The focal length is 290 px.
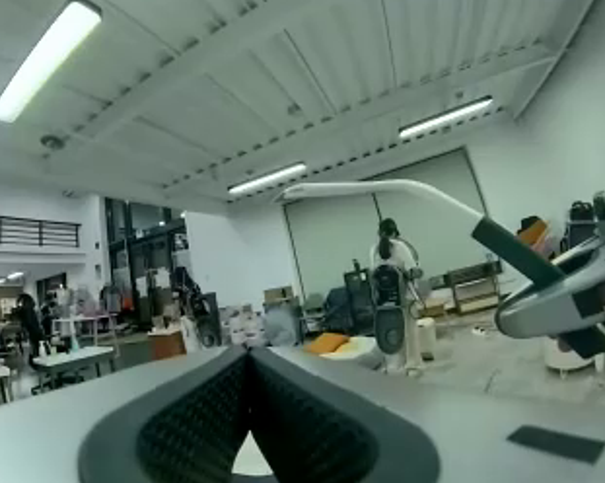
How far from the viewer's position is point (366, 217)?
518.7 cm

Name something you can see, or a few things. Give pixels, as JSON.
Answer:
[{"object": "squeegee", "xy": [403, 187]}]

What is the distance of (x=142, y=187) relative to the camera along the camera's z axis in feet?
12.402

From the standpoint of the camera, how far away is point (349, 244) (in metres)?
5.257

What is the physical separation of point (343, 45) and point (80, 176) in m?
3.242

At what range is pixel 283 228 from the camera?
206.96 inches

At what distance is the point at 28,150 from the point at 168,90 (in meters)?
1.913

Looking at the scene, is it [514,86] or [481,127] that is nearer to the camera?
[514,86]

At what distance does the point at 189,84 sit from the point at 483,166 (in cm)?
467.5

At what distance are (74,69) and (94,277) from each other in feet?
17.349

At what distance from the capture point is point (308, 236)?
17.529 feet

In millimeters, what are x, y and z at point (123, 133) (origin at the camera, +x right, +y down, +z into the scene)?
(-1815, -1093, 2524)

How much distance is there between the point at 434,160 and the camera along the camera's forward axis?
15.858 feet

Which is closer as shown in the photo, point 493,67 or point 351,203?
point 493,67

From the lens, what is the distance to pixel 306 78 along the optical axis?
8.227 ft

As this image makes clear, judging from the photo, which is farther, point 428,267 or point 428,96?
point 428,267

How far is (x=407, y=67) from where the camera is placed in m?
2.696

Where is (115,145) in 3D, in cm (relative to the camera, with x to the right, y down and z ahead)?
(-197.4, -100.8, 262.3)
